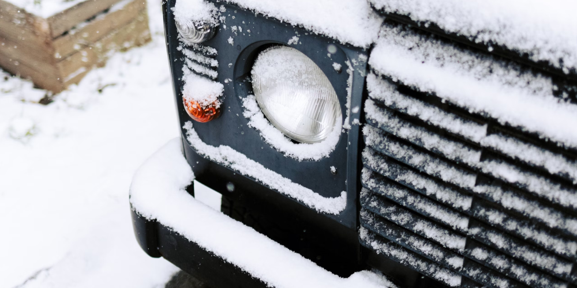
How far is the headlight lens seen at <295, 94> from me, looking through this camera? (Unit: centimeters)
124.0 cm

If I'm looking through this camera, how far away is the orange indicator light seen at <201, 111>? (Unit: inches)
52.2 in

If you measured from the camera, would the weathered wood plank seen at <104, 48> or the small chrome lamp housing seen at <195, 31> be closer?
The small chrome lamp housing

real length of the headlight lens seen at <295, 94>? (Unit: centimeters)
17.7 cm

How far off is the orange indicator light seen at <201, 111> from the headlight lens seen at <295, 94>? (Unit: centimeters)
18.8 cm

